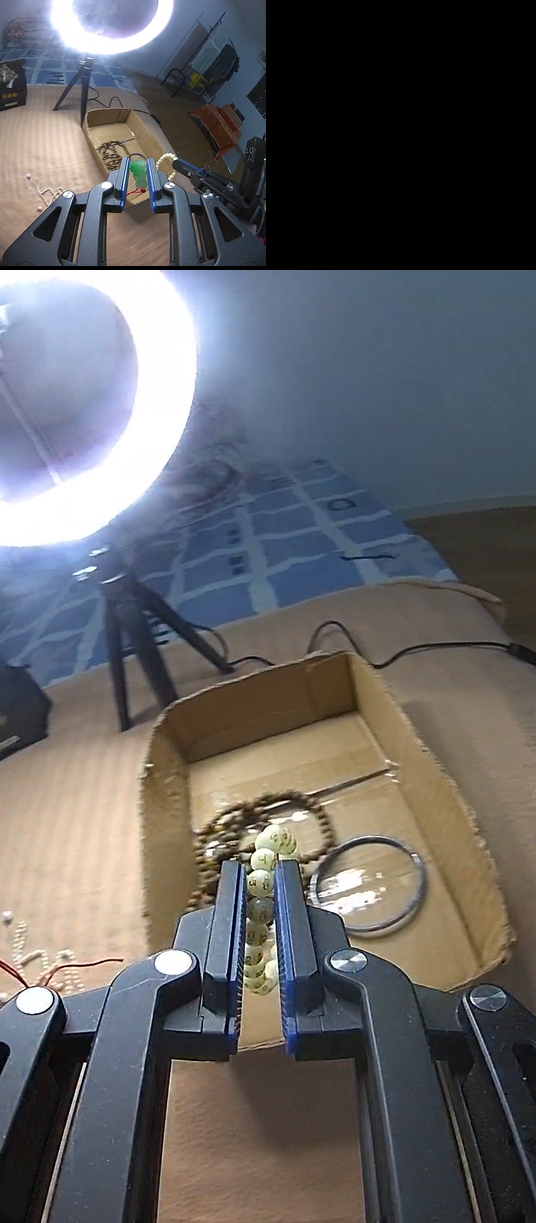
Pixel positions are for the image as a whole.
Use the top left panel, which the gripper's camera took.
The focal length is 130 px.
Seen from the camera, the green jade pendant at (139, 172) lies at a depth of 0.114 m.
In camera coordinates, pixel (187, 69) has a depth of 1.704 m.
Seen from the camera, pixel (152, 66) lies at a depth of 1.805 m.
